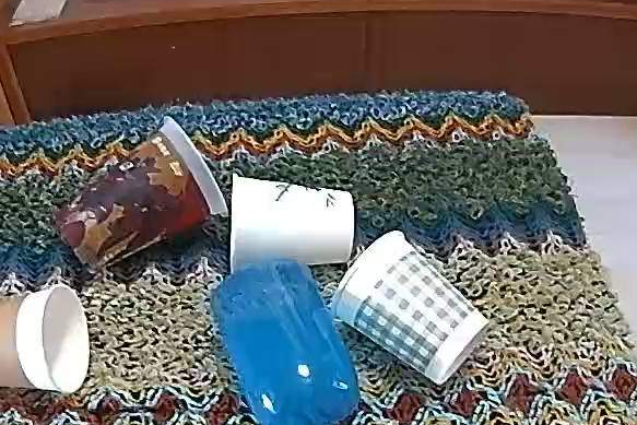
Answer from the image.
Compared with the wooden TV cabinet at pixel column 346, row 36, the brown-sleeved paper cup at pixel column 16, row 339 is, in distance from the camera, closer.
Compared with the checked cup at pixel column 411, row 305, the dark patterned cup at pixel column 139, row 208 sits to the left in the photo.
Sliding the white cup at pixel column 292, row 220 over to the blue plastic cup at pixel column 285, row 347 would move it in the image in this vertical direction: down.
